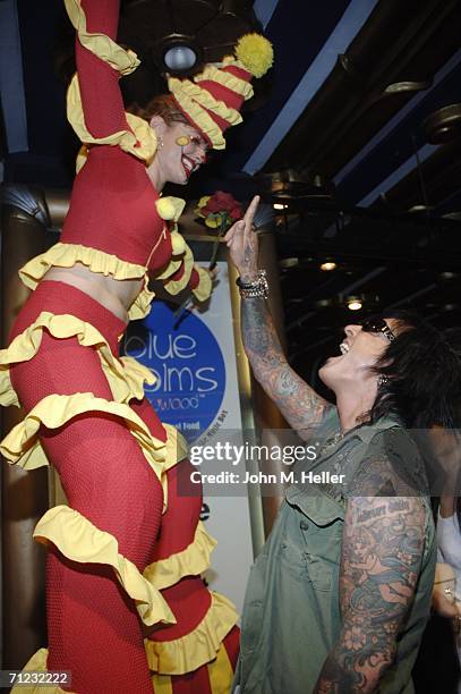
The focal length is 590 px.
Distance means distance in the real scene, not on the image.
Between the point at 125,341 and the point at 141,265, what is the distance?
1020 mm

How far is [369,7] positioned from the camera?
196 centimetres

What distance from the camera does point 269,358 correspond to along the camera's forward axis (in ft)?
4.93

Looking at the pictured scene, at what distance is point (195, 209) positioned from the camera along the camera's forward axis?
2.21 meters

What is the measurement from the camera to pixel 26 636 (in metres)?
1.75

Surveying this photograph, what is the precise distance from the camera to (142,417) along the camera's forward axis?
1.16 metres

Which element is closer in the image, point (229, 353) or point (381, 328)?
point (381, 328)

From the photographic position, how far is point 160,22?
5.35 ft

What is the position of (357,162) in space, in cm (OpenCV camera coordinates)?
(66, -95, 308)

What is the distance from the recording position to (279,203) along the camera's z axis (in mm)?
2619

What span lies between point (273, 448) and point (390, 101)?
4.64 feet

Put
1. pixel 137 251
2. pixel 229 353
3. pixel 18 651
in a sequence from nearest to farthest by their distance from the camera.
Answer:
pixel 137 251 → pixel 18 651 → pixel 229 353

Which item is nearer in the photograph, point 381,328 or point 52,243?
point 381,328

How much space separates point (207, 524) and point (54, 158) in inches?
64.4

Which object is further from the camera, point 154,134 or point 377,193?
point 377,193

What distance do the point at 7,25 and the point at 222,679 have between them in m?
1.99

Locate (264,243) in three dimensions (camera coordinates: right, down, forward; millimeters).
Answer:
(130, -396, 2270)

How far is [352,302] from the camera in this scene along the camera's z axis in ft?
11.4

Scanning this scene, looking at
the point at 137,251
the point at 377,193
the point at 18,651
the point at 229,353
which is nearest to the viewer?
the point at 137,251

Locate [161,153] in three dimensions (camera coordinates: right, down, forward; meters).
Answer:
(-0.15, -0.42, 1.30)

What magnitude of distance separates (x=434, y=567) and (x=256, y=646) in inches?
13.5

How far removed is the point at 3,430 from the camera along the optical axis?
6.22 ft

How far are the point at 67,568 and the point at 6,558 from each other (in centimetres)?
104
